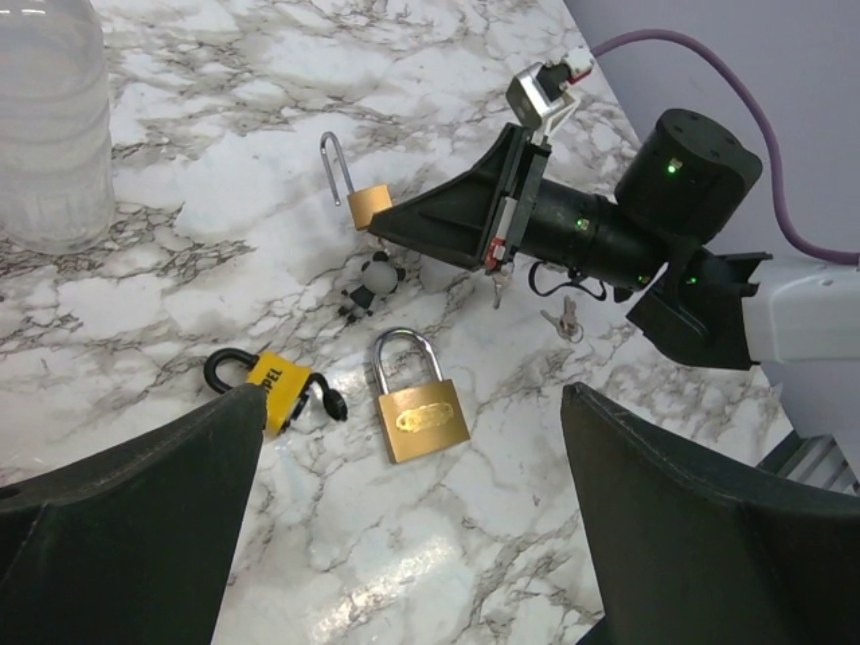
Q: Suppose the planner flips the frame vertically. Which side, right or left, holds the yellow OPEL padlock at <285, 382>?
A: Left.
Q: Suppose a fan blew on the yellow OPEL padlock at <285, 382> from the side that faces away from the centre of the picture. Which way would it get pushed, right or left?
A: Right.
